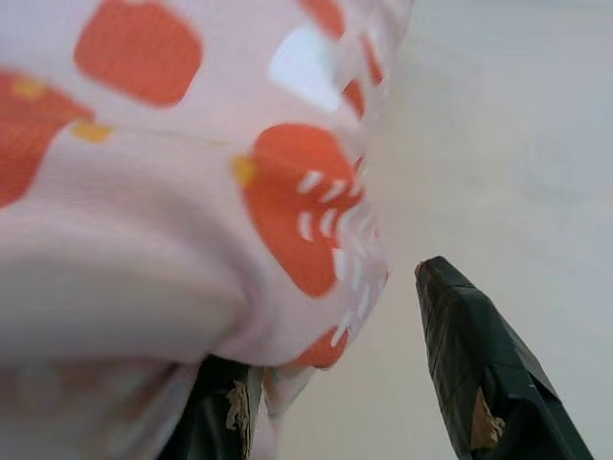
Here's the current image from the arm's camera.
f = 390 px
> Find the distance between pixel (217, 240) and the camera. Answer in a sentence.
The z-distance from the camera to pixel (217, 240) is 0.060 m.
> Find the distance between pixel (168, 212) and the camera. Answer in a sentence.
The z-distance from the camera to pixel (168, 212) is 0.059 m.
> Find the distance between pixel (187, 347) and the camera. Answer in a sentence.
The z-distance from the camera to pixel (187, 347) is 0.064 m.
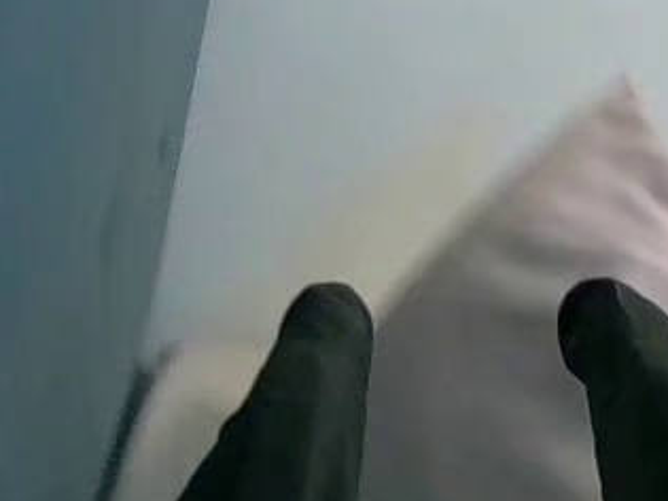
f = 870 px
> Find the distance between pixel (613, 432) and the camera. Answer in a sentence.
The z-distance from the camera to pixel (613, 432) is 0.090 m.
> Find the distance between pixel (601, 391) and the camera. Answer in a sentence.
The z-distance from the camera to pixel (601, 391) is 0.094 m.
> Find the distance between pixel (647, 357) and the camera. Answer in a sentence.
The z-distance from the camera to pixel (647, 357) is 0.083 m.
